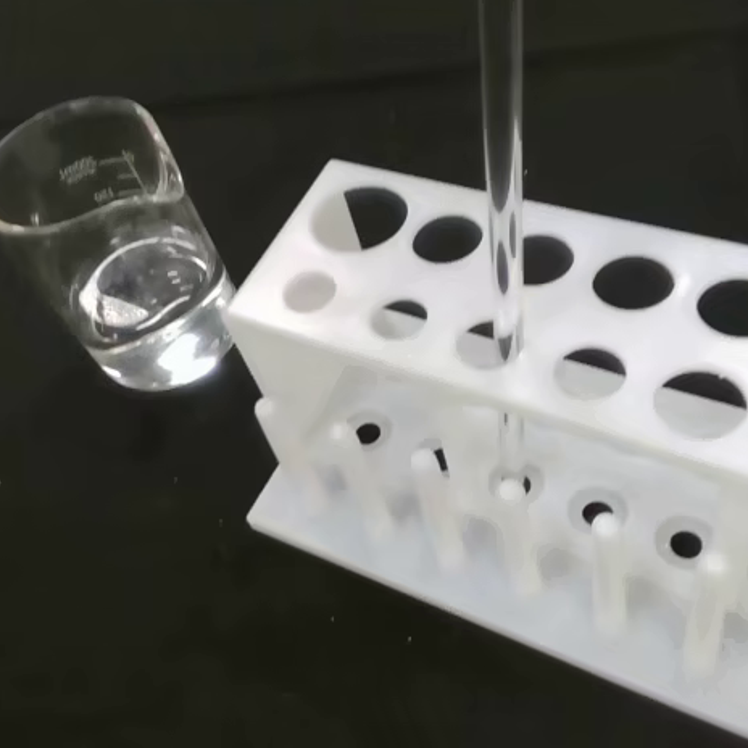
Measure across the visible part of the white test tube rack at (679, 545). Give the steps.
Real size ≈ 13.2 cm
Edges: (526, 644), (614, 219)
Apparent size = √((614 - 526)² + (644 - 219)²) = 434 px
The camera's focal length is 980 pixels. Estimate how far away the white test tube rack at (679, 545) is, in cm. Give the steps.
Depth = focal length · real size / apparent size = 980 · 13.2 / 434 = 29.8 cm
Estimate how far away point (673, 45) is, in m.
0.458
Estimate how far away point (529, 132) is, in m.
0.444
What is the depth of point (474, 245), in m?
0.313
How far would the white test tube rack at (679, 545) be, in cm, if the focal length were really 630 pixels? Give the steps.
Depth = focal length · real size / apparent size = 630 · 13.2 / 434 = 19.2 cm
